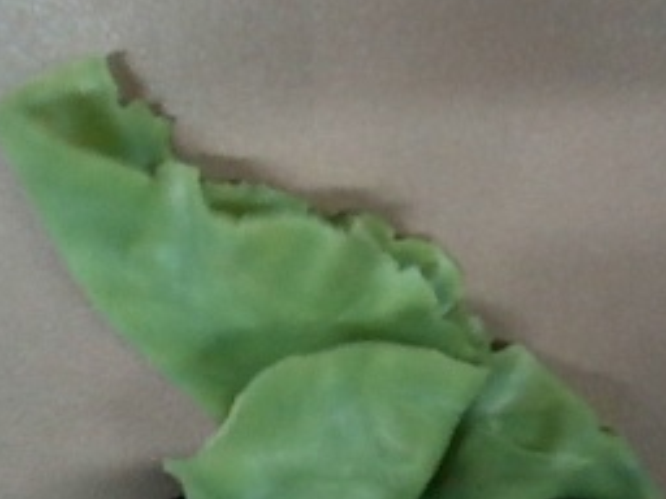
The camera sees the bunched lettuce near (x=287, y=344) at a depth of 0.13m.
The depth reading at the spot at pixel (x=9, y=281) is 0.15m.
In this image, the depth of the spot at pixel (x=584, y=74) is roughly 0.13m.
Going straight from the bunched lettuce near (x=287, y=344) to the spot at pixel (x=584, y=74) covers 0.05m.
